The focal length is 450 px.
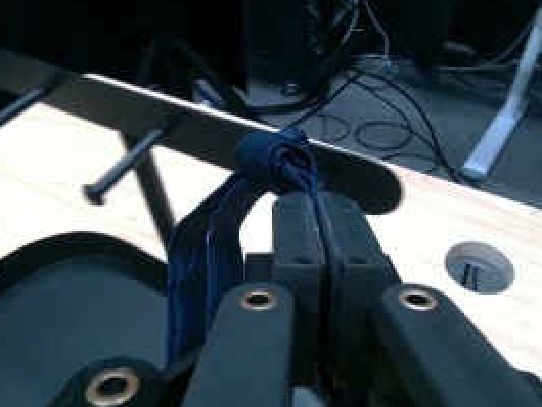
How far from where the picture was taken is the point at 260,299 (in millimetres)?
74

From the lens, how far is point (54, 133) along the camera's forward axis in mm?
509

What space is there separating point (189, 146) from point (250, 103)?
5.168 feet

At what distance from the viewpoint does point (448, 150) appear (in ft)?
4.722

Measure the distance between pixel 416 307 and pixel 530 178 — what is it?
1.442m

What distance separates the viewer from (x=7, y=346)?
314mm

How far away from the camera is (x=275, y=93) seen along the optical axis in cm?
174.7

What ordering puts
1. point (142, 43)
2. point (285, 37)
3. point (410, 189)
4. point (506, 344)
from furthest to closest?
point (285, 37), point (142, 43), point (410, 189), point (506, 344)

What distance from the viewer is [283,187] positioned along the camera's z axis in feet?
0.432

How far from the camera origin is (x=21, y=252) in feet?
1.123

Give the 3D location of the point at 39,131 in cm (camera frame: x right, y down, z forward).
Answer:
(-26.6, -8.2, 51.6)

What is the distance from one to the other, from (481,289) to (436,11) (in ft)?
4.150

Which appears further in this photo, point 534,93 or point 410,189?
point 534,93

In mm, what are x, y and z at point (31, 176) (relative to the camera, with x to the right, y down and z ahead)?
(-245, -27, 457)

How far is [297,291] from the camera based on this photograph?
0.261 feet

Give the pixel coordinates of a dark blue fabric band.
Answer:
(277, 162)

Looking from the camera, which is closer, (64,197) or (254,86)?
(64,197)

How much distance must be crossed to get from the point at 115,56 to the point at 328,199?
1433 mm
